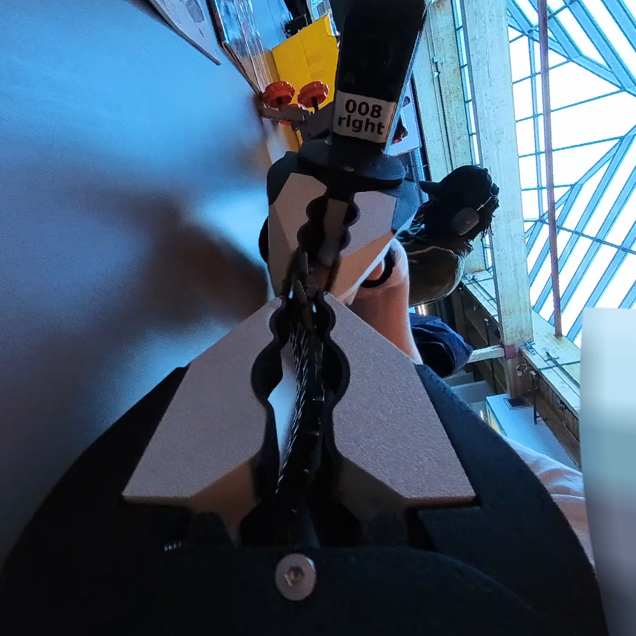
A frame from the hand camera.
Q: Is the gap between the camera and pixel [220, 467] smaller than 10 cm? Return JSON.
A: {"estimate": true}
